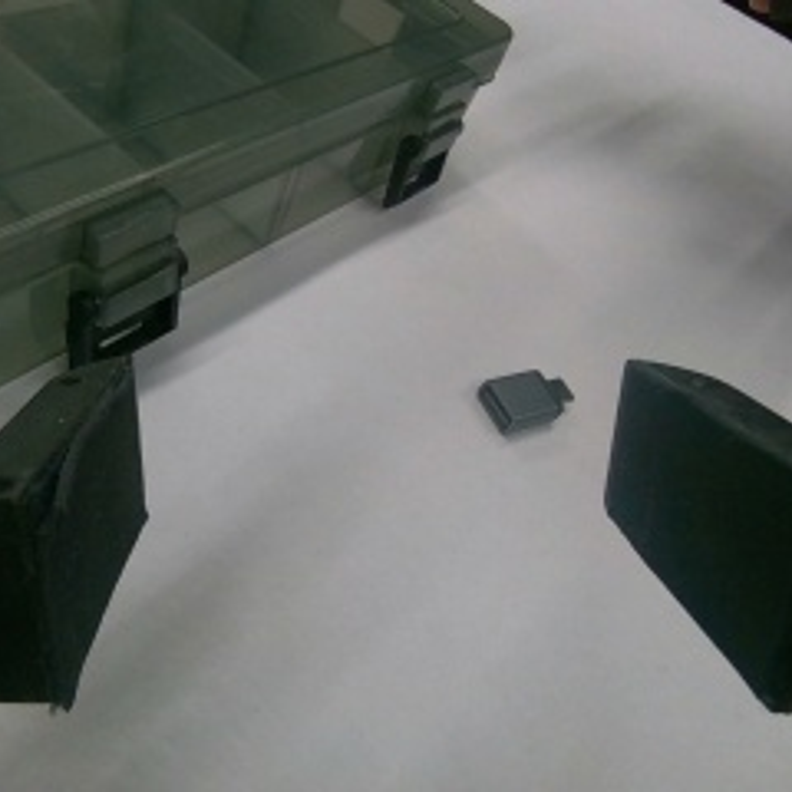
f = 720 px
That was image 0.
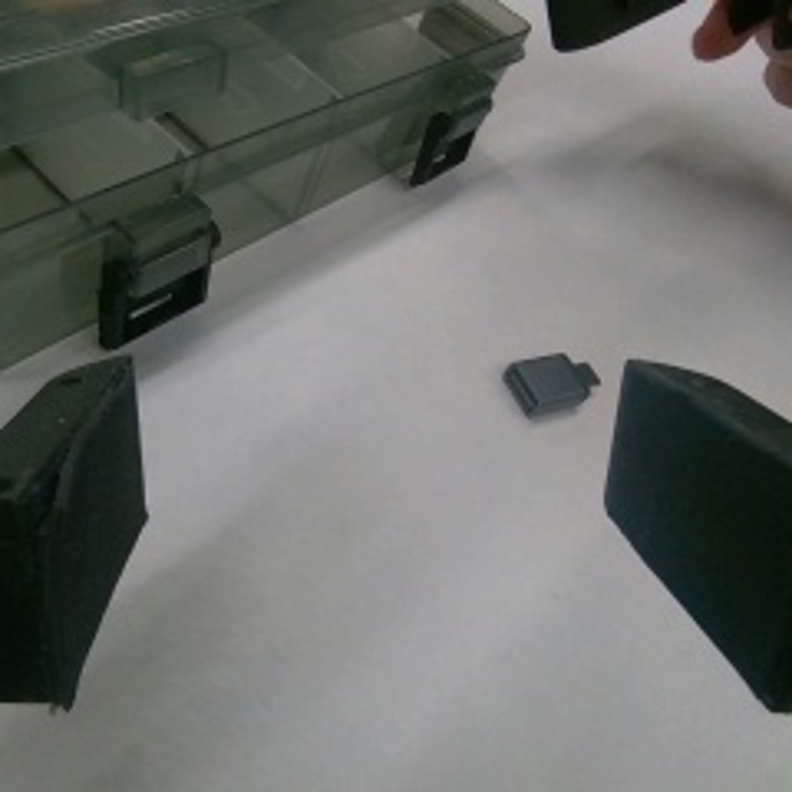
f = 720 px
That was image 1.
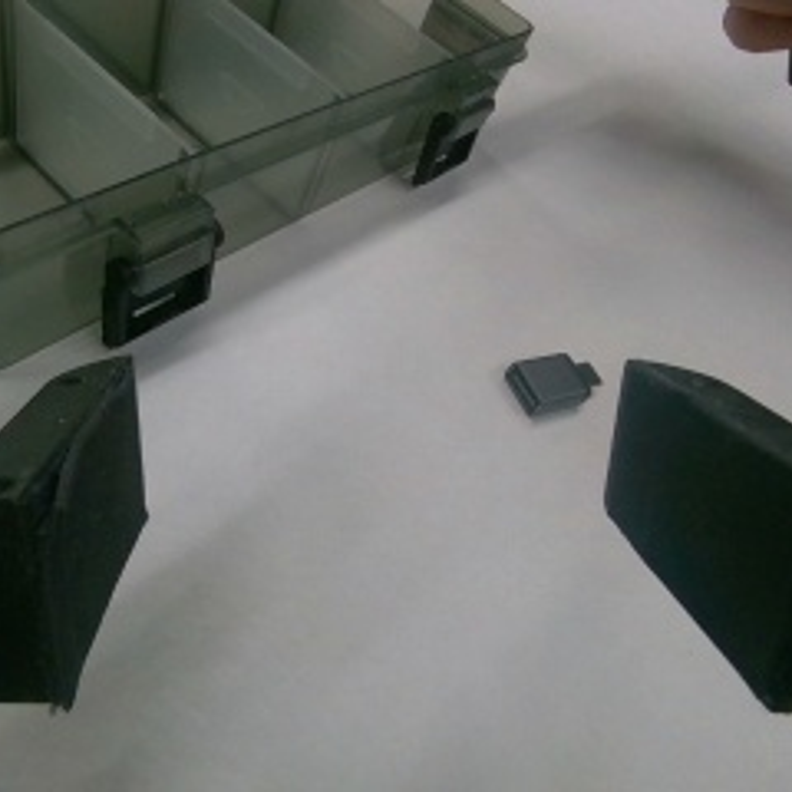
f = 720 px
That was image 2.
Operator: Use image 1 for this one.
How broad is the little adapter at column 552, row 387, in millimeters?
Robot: 14mm
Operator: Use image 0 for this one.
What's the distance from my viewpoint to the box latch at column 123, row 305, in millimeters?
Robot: 146mm
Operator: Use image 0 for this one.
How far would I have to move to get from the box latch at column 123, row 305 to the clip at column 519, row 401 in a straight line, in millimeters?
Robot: 104mm
